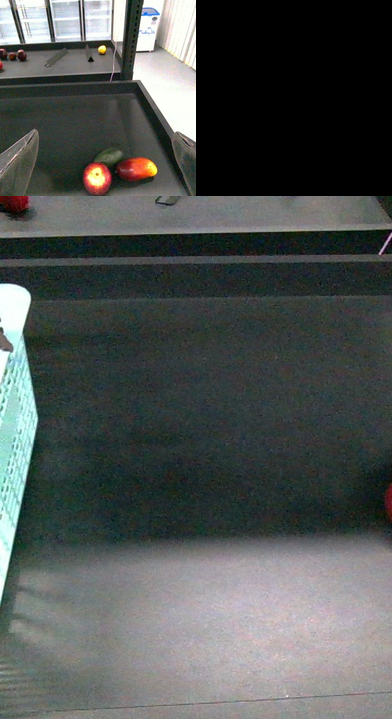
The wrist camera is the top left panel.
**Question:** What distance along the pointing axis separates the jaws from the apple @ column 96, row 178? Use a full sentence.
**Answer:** To be level with the apple @ column 96, row 178, the gripper must still advance 0.194 m.

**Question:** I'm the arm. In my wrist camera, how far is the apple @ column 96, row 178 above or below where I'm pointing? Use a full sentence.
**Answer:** Measured in the wrist cam image, the apple @ column 96, row 178's vertical distance from the end effector's aim line is 0.327 m down.

